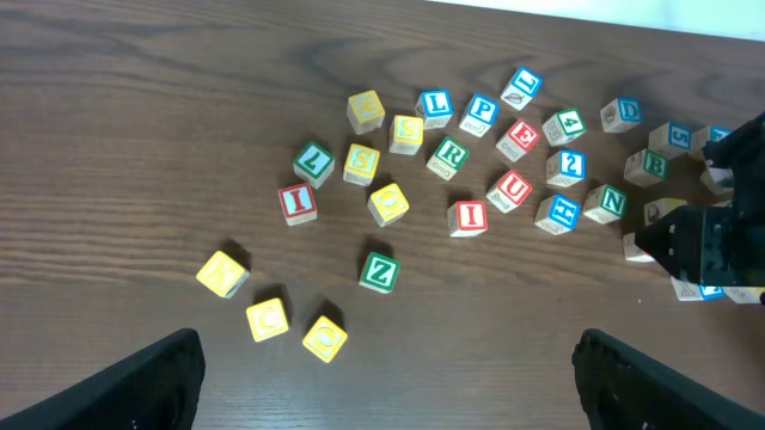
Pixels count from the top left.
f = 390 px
Q: Were the yellow wooden cube located at (267, 317) swapped with the blue-faced cube located at (434, 109), would the yellow wooden cube located at (267, 317) move toward the left side of the frame? Answer in JSON.
A: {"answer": "no"}
Q: Were the yellow wooden cube located at (267, 317) swapped with the blue-faced cube located at (434, 109), would the yellow wooden cube located at (267, 317) move toward the right side of the frame? Answer in JSON.
A: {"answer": "yes"}
